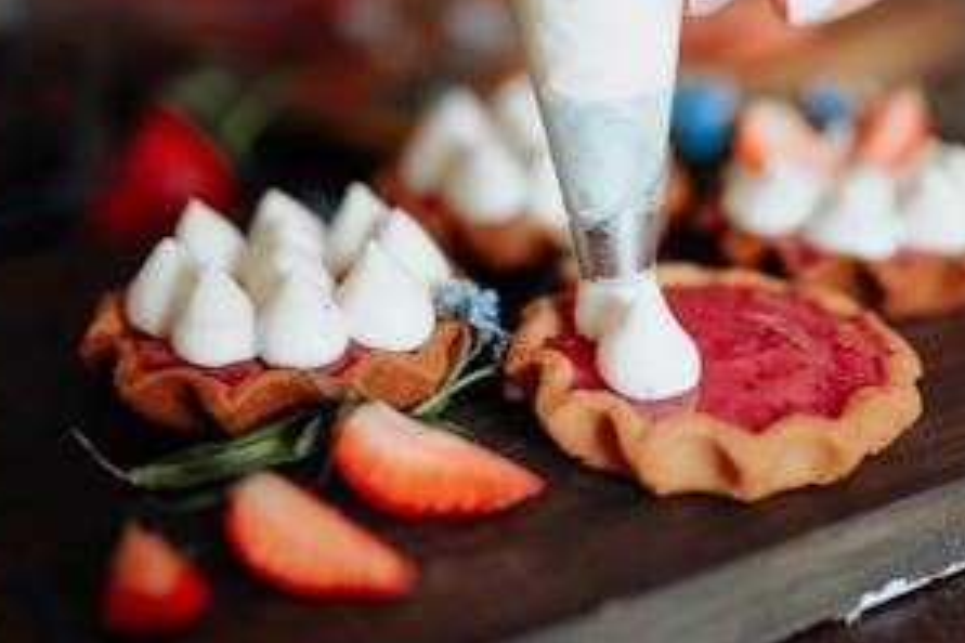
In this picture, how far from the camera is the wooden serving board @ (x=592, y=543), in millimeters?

Close to 494 millimeters.

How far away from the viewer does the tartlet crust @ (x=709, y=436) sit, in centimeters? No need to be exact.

51 centimeters, roughly.

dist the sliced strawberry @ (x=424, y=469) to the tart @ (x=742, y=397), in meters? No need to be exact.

Looks like 0.07 meters.

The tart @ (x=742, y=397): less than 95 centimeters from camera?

yes

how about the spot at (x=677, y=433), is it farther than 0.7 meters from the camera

no

